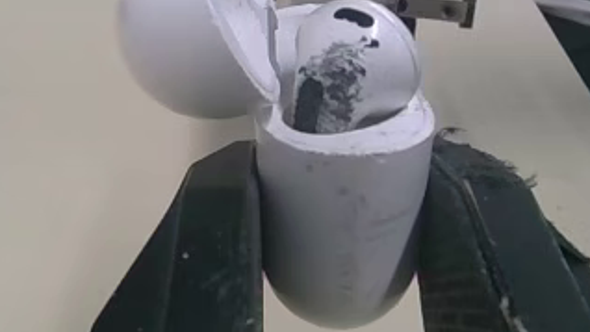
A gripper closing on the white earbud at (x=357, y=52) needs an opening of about 14 millimetres.
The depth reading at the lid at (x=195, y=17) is 79 millimetres.
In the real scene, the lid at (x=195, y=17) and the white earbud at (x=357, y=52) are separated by 18 millimetres, point to point.
